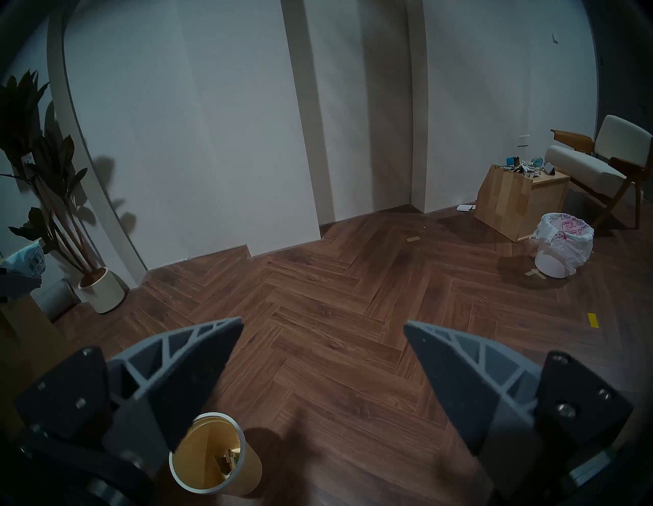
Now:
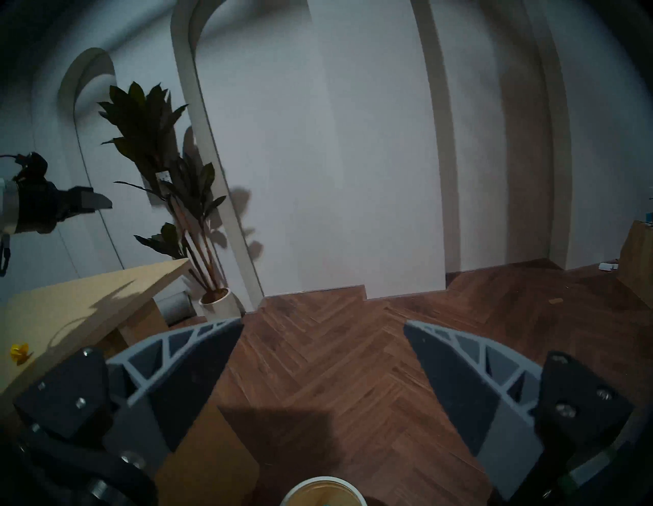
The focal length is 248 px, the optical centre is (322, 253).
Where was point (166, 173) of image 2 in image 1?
[30, 154]
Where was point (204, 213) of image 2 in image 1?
[68, 189]
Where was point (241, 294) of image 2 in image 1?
[121, 271]
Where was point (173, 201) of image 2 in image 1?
[37, 183]
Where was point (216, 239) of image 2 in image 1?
[84, 217]
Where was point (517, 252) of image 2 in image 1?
[383, 200]
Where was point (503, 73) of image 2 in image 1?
[367, 32]
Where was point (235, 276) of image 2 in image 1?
[110, 253]
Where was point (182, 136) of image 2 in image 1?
[44, 113]
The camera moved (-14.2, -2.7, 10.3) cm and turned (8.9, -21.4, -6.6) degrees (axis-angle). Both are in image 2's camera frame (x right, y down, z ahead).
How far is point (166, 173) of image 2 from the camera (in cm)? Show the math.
Match in image 1: (30, 154)
Lens distortion: too large to triangulate
Depth by eye: about 130.4 cm
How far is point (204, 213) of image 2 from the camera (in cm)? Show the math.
Match in image 1: (68, 189)
Lens distortion: too large to triangulate
Depth by eye: about 146.6 cm
